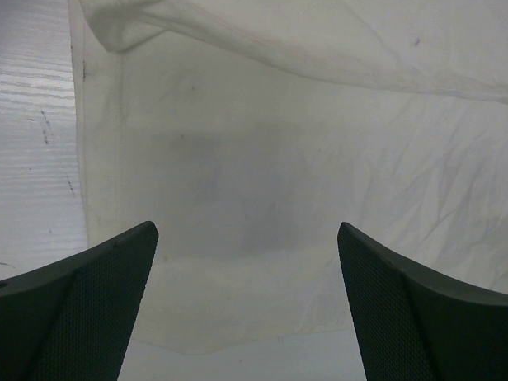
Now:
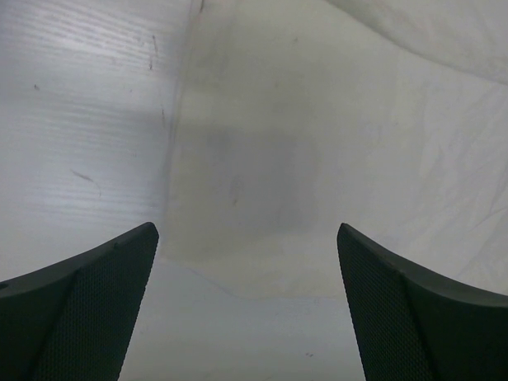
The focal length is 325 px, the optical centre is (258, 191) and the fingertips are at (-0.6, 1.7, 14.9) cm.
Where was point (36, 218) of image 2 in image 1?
out of view
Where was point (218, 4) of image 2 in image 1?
[102, 68]
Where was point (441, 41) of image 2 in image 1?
[343, 64]
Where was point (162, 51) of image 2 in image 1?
[54, 126]
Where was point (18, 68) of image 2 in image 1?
out of view
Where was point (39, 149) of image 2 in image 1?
out of view
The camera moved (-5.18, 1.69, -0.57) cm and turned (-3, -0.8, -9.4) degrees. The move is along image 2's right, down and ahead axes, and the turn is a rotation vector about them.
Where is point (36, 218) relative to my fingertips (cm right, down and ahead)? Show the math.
Match in image 1: out of view, so can't triangulate
Estimated depth ≈ 21.9 cm
Right of the camera ≈ -15.1 cm
Down from the camera ≈ 1.9 cm
Offset = (right, down, depth) − fingertips = (-15.1, 1.9, 21.9) − (-0.6, 1.7, 14.9) = (-14.5, 0.2, 7.0) cm
Between the fingers? no
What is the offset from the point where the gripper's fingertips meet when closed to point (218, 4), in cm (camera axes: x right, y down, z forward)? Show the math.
Match in image 1: (102, 68)
Lens distortion: small
With the camera's turn undone = (102, 68) rotated by (3, 0.8, 9.4) degrees = (128, 25)
Disparity in x = 128 − 218 = -90 px
Pixels from centre = 128 − 258 = -130 px
Depth = (focal length × move right − pixels from centre × move ahead) / disparity = (325 × (-5.18) − (-130) × (-0.57)) / (-90) = (-1683.5 − 74.1) / (-90) = -1757.6 / (-90) = 19.5 cm
Right of the camera = (x − centre x) × depth / focal length = (218 − 258) × 19.5 / 325 = -2.4 cm
Down from the camera = (y − centre y) × depth / focal length = (4 − 191) × 19.5 / 325 = -11.2 cm
Offset = (right, down, depth) − fingertips = (-2.4, -11.2, 19.5) − (-0.6, 1.7, 14.9) = (-1.8, -12.9, 4.6) cm
Between the fingers? no
